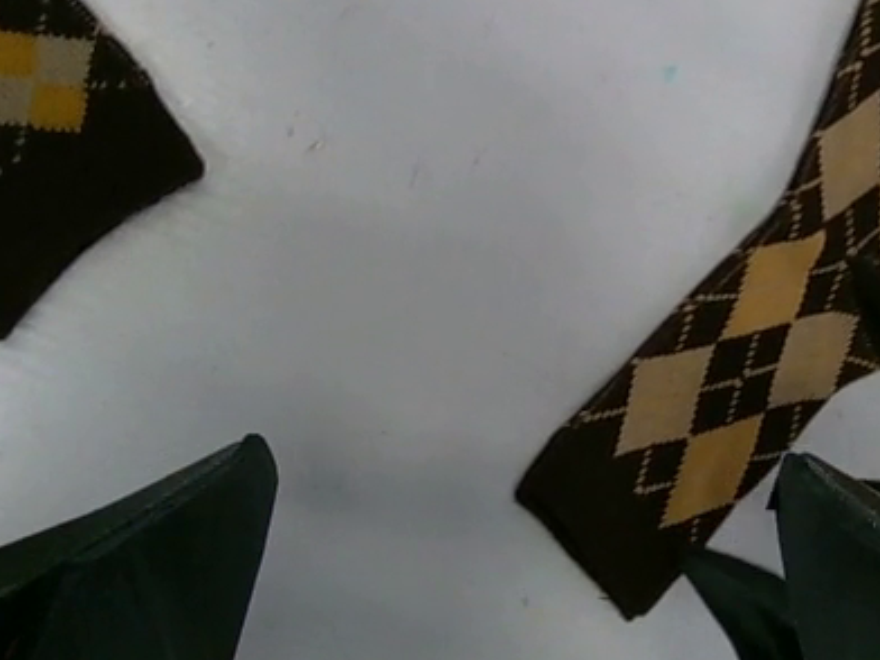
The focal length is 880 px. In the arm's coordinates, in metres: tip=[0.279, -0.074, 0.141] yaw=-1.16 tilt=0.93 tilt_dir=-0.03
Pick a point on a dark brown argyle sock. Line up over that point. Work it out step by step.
Dark brown argyle sock: pixel (809, 310)
Spot straight below the gripper: (324, 391)
Gap right in the image ≈ 0.182 m
Gap up in the image ≈ 0.024 m
Image right, in the arm's axes = (cos(yaw), sin(yaw)) = (cos(-1.16), sin(-1.16)) = (0.399, -0.917)
Image up, in the arm's axes = (-sin(yaw), cos(yaw)) = (0.917, 0.399)
Move = gap right × image right + gap up × image up = 0.182 × (0.399, -0.917) + 0.024 × (0.917, 0.399) = (0.095, -0.157) m
Target = tip + move = (0.279, -0.074) + (0.095, -0.157) = (0.374, -0.231) m
Distance to move = √(0.095² + (-0.157)²) = 0.184 m
Lined up already (within 0.02 m)? 0.184 ≥ 0.02, so no
